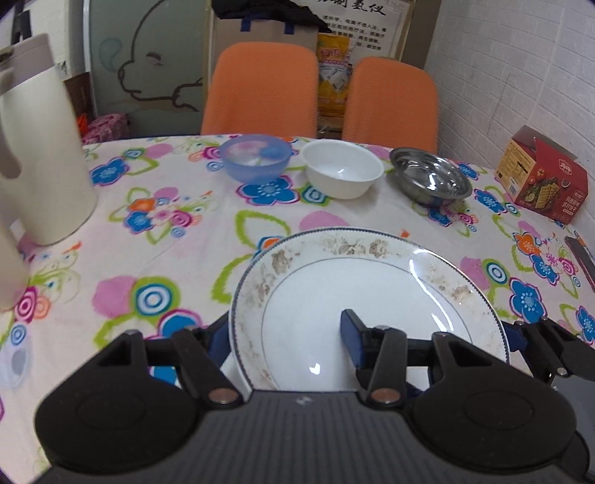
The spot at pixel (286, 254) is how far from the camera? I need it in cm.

18.4

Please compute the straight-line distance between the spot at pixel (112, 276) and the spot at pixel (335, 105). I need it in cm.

118.8

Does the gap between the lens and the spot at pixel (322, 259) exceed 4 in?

Yes

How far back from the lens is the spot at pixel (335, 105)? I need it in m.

1.152

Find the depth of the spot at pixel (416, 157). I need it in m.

0.440

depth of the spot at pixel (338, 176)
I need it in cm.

41.6

